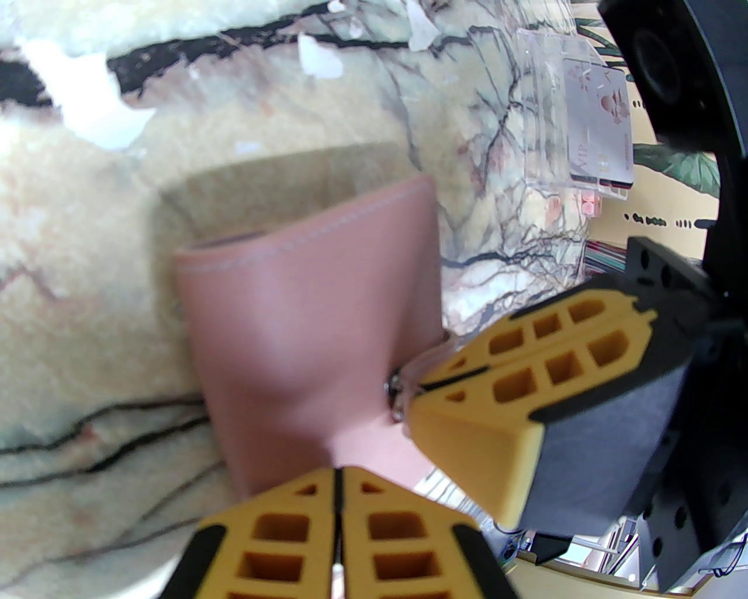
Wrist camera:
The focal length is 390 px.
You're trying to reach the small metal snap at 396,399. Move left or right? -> right
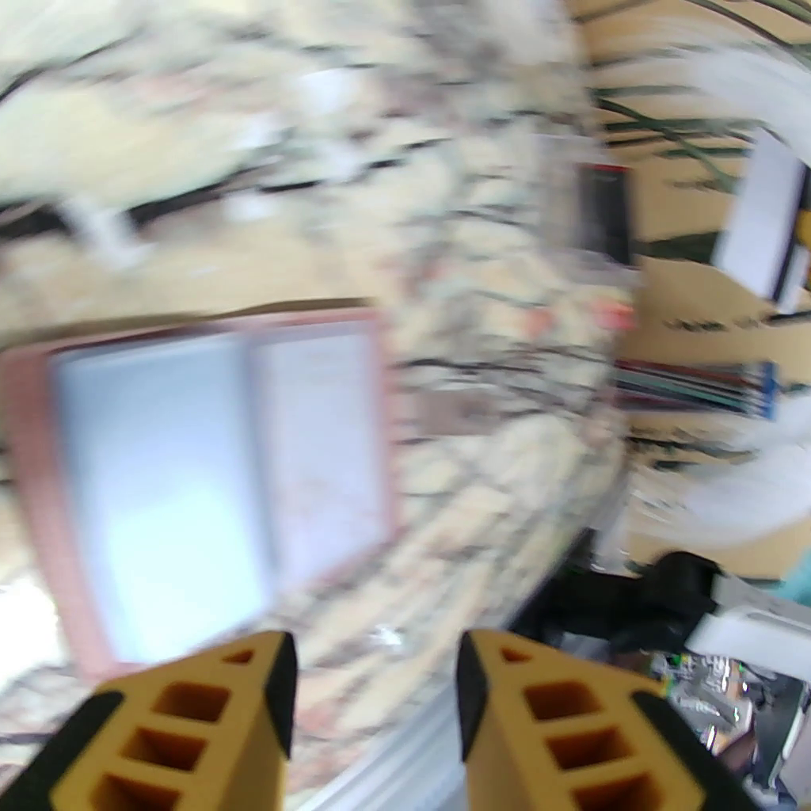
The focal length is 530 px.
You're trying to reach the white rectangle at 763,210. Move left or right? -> right
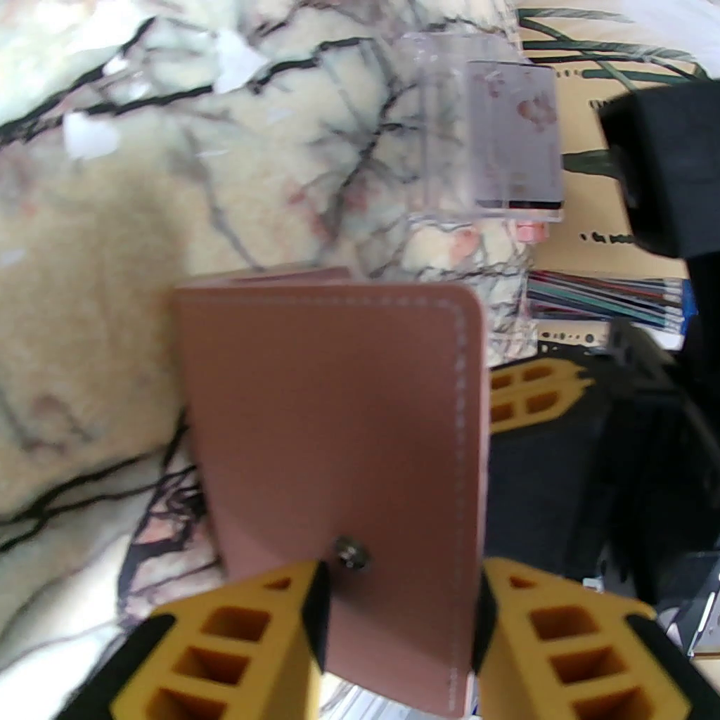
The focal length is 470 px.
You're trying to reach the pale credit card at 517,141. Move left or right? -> right
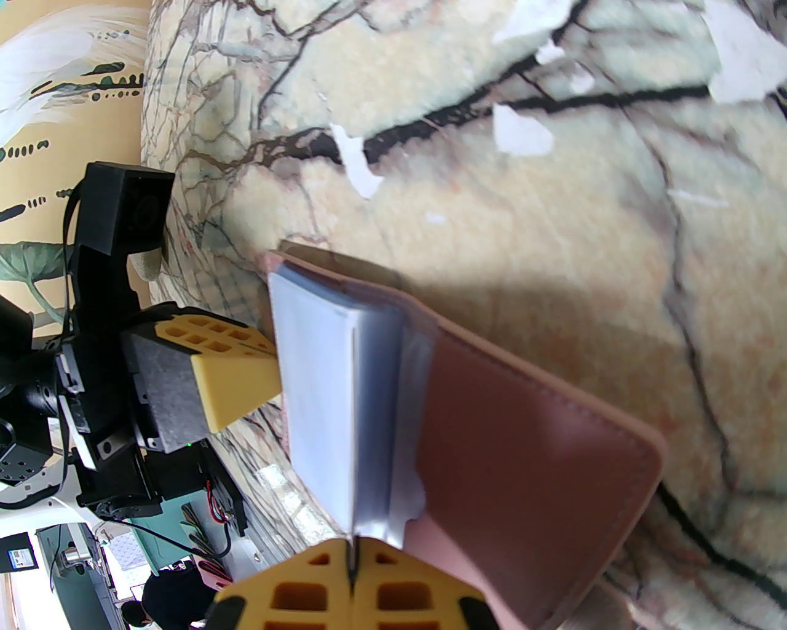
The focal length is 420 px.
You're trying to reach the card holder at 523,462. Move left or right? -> right
